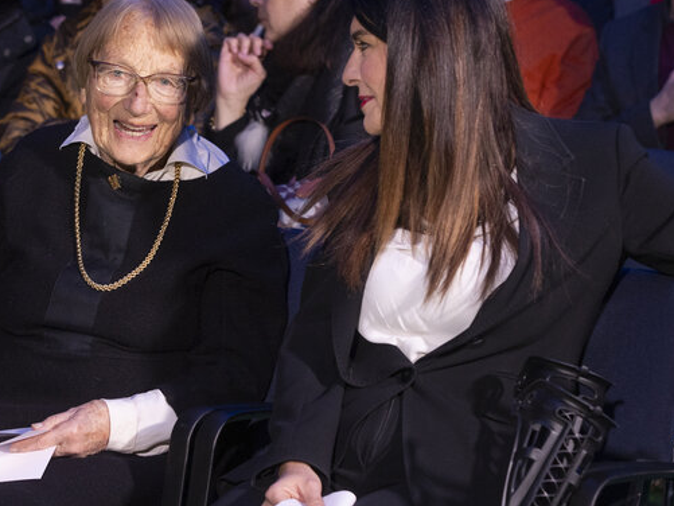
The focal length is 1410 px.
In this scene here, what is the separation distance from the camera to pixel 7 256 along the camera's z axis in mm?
3228

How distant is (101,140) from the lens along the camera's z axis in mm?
3207

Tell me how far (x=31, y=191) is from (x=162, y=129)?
0.33 meters

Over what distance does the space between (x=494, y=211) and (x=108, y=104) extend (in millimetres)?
992

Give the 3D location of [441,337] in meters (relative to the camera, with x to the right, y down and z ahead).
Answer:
(0.20, 0.16, 2.63)

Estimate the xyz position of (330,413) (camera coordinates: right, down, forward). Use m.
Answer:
(-0.01, 0.30, 2.63)

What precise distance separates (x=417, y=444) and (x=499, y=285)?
13.1 inches

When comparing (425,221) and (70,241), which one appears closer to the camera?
(425,221)

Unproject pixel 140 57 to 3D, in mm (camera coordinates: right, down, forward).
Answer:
(-437, -436, 3158)

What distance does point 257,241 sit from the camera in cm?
311

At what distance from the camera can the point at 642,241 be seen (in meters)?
2.68

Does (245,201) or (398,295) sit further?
(245,201)

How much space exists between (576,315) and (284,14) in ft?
7.03

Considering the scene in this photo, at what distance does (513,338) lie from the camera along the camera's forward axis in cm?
260

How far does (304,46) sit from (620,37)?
1158mm

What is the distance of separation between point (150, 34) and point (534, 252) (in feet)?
3.53

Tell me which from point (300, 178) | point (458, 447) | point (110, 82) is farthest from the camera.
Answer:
point (300, 178)

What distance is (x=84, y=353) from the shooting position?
307cm

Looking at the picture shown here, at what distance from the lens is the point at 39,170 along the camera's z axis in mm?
3242

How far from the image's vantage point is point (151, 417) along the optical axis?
2897mm

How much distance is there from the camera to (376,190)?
2.77m

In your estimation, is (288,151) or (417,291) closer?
(417,291)

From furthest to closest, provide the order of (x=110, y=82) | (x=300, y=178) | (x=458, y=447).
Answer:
(x=300, y=178), (x=110, y=82), (x=458, y=447)
